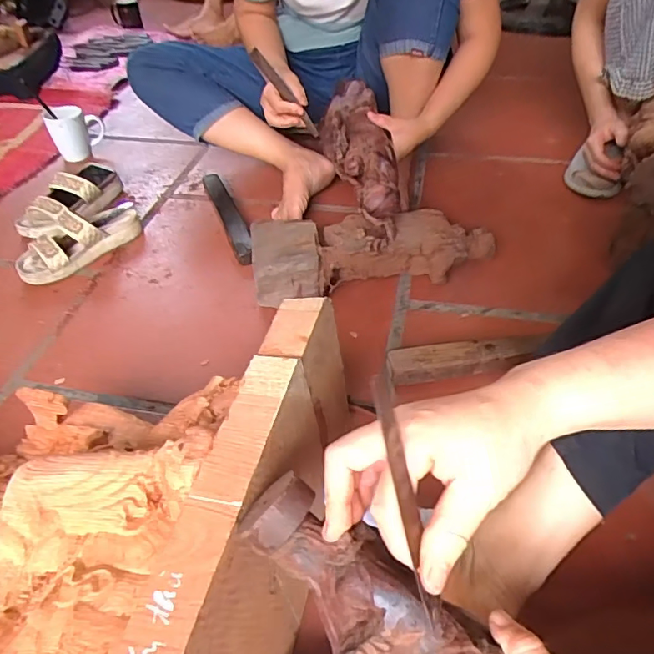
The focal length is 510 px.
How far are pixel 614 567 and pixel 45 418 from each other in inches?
23.80

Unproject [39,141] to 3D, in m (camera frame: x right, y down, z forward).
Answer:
(-0.690, -0.446, 1.218)

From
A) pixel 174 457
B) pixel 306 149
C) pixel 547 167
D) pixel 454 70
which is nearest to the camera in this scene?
pixel 174 457

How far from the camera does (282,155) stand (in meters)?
0.988

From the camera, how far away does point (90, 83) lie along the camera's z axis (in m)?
1.540

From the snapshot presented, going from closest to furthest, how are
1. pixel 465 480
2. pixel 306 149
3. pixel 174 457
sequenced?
pixel 465 480, pixel 174 457, pixel 306 149

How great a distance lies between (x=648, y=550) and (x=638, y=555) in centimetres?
1.2

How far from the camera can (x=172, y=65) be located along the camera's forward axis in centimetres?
93.0

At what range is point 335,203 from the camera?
3.318 ft

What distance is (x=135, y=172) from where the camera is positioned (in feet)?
3.698

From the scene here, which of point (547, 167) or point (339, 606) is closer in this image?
point (339, 606)

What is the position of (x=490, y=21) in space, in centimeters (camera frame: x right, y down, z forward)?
(27.5, -51.5, 85.4)

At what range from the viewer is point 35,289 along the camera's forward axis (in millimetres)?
838

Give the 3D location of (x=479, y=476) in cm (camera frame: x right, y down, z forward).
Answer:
(8.1, 8.0, 27.1)

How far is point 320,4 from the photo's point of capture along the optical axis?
0.892 meters

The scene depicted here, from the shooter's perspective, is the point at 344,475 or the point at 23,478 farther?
the point at 23,478

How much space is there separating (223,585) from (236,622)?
0.134 ft

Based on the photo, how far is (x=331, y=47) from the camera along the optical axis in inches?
38.02

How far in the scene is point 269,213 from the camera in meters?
0.998

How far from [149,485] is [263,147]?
77.0 cm

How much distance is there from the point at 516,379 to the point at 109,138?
125.3 centimetres

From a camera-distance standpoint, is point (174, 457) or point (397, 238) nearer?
point (174, 457)

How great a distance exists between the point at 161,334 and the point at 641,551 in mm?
658
